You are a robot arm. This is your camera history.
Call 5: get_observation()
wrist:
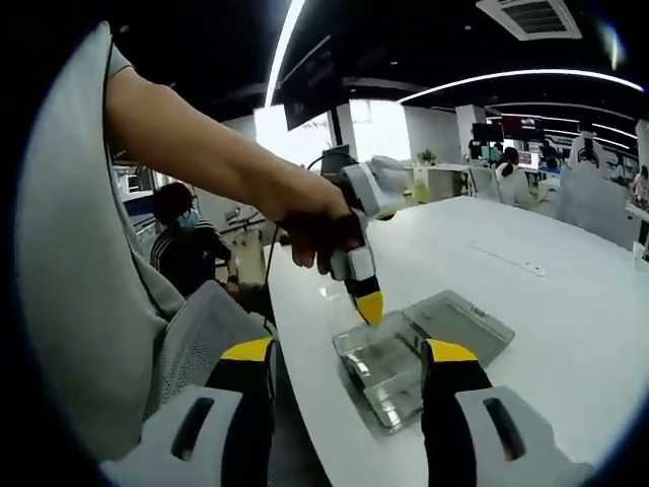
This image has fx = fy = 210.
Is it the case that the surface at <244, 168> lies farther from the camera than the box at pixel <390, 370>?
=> nope
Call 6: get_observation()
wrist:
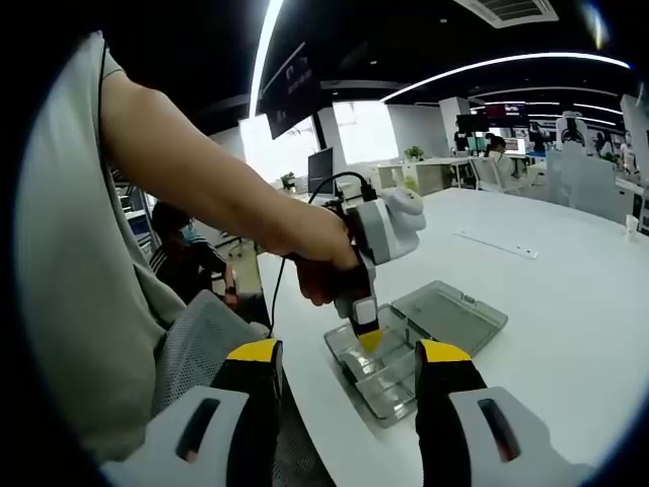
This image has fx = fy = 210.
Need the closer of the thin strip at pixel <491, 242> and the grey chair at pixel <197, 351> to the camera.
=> the grey chair
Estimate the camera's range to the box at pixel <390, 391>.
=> 22.6 centimeters
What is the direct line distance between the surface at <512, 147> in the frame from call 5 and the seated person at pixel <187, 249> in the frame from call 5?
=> 266.8 centimeters
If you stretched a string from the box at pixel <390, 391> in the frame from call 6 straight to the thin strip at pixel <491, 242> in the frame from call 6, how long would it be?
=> 48.7 centimeters
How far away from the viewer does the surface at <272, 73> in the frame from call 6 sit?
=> 232.3 centimeters
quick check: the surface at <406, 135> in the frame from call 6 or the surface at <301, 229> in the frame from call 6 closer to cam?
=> the surface at <301, 229> in the frame from call 6
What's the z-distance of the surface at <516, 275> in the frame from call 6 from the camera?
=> 34.5 centimeters
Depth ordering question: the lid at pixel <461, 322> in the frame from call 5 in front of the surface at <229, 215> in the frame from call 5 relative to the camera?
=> yep
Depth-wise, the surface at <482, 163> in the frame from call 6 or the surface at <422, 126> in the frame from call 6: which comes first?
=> the surface at <482, 163> in the frame from call 6
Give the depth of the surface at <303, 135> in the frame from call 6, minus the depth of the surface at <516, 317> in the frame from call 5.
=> 383.8 centimeters
